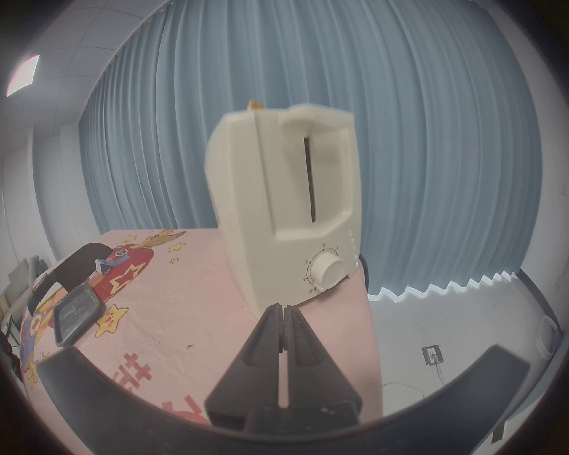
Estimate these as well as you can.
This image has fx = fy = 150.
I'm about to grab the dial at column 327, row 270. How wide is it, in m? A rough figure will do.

To grasp the dial at column 327, row 270, the gripper must open about 0.03 m.

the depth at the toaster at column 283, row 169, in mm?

The depth of the toaster at column 283, row 169 is 93 mm.

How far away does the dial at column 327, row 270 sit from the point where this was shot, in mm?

The dial at column 327, row 270 lies at roughly 114 mm from the camera.

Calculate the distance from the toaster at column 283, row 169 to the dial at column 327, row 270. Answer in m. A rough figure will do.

The actual distance between the toaster at column 283, row 169 and the dial at column 327, row 270 is close to 0.08 m.

